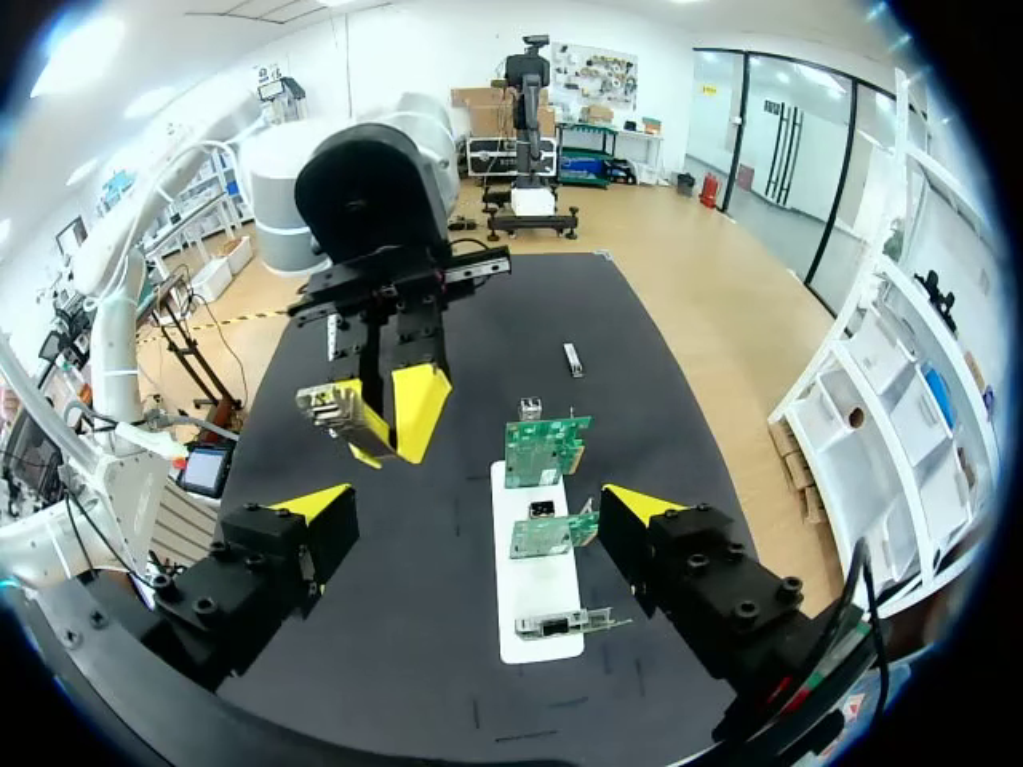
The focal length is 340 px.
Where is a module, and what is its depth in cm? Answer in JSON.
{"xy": [541, 448], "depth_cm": 27.5}
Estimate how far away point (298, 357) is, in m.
0.519
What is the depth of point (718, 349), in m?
1.553
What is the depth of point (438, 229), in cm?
17.3
